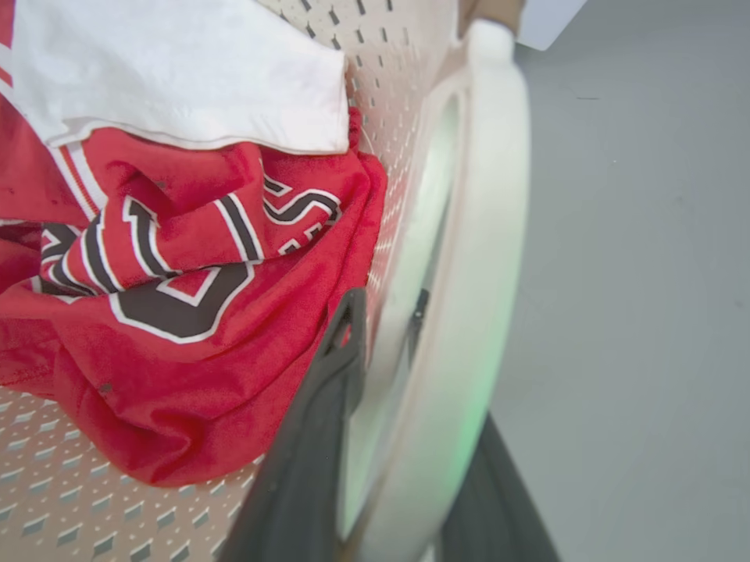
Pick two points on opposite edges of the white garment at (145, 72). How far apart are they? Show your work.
True span ≈ 13.9 cm
Opposite edges: (11, 69), (343, 78)
Span in pixels = √((343 - 11)² + (78 - 69)²) = 332 px
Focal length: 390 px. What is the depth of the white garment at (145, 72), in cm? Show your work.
Depth = focal length × true span / span in pixels = 390 × 13.9 / 332 = 16.3 cm
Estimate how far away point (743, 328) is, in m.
0.34
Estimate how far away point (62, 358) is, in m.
0.18
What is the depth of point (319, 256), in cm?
17.5
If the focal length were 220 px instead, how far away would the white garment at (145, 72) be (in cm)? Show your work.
Depth = focal length × true span / span in pixels = 220 × 13.9 / 332 = 9.2 cm
